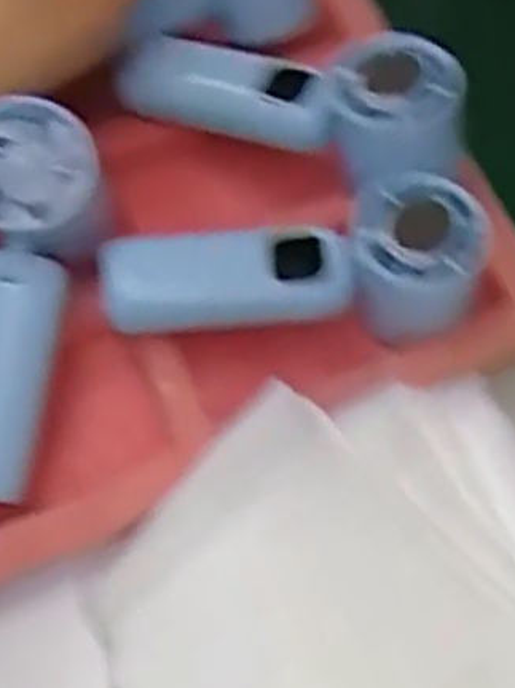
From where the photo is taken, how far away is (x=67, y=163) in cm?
39.5

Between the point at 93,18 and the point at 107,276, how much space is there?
10.4 centimetres

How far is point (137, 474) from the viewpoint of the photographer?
1.307ft

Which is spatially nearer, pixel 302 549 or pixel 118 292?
pixel 302 549

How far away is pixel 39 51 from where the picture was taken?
1.348ft

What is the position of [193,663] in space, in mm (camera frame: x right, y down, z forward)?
(-23, 117, 366)

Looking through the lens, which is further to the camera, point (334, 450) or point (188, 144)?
point (188, 144)

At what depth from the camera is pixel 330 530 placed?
0.366 m

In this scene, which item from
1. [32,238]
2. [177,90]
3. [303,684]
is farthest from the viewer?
[177,90]

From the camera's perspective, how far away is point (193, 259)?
0.403 meters

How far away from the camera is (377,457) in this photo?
0.366 meters

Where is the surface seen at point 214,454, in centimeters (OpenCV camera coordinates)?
(-1.6, 4.3, 38.6)

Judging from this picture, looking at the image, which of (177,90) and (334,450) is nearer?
(334,450)

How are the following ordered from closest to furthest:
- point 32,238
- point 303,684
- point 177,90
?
point 303,684 → point 32,238 → point 177,90

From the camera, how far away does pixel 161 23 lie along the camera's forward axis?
0.460m

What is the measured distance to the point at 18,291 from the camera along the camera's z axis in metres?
0.401

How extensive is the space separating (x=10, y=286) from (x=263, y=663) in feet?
0.569

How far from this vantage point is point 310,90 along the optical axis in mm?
427

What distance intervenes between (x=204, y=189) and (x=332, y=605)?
196 mm

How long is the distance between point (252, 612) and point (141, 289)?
0.439 feet

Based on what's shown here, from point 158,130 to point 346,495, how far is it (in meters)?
0.196

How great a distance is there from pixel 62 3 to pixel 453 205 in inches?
6.72

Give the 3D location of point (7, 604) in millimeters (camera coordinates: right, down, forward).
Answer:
(-95, 100, 390)
